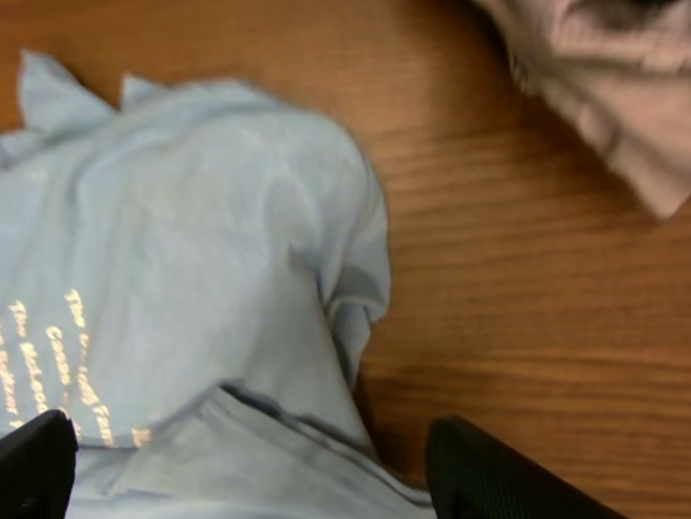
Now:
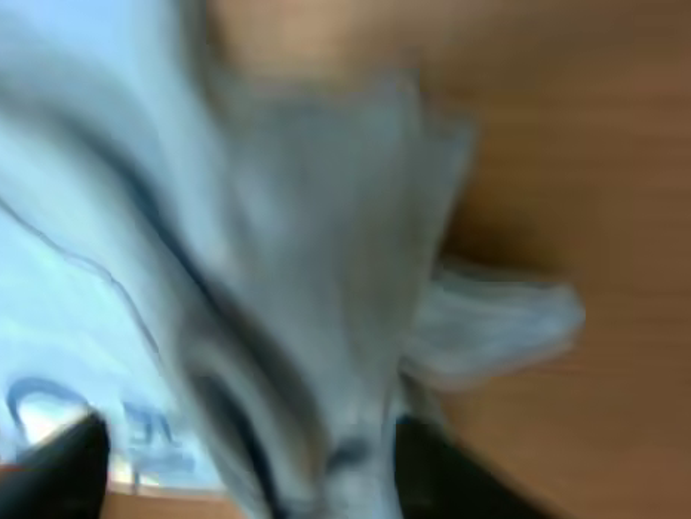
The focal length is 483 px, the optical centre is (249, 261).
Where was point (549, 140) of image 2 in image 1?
[480, 399]
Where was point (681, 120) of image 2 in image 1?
[545, 391]
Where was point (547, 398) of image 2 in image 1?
out of view
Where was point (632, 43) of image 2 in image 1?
[511, 352]
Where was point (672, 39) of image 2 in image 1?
[529, 351]
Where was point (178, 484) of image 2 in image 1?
out of view
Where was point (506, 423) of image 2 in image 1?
out of view
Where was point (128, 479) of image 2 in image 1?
out of view
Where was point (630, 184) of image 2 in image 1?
[529, 424]
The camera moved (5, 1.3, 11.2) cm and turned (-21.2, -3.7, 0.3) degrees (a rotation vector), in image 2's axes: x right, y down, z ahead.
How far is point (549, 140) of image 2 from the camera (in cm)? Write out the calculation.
Match in image 1: (480, 399)
Lens distortion: small
With the camera's turn undone = (480, 399) rotated by (21.2, 3.7, -0.3) degrees = (511, 217)
Disparity in y = 217 − 140 = 77 px
Pixels from centre = 217 − 261 = -44 px
Depth = (focal length × move down − pixels from centre × move ahead) / disparity = (483 × 1.3 − (-44) × 11.2) / 77 = (627.9 − (-492.8)) / 77 = 1120.7 / 77 = 14.6 cm
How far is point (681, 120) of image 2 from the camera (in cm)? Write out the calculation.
Match in image 1: (545, 391)
Lens distortion: small
With the camera's turn undone = (545, 391) rotated by (21.2, 3.7, -0.3) degrees = (580, 209)
Disparity in x = 580 − 681 = -101 px
Pixels from centre = 580 − 249 = 331 px
Depth = (focal length × move right − pixels from centre × move ahead) / disparity = (483 × 5 − 331 × 11.2) / (-101) = (2415 − 3707.2) / (-101) = -1292.2 / (-101) = 12.8 cm
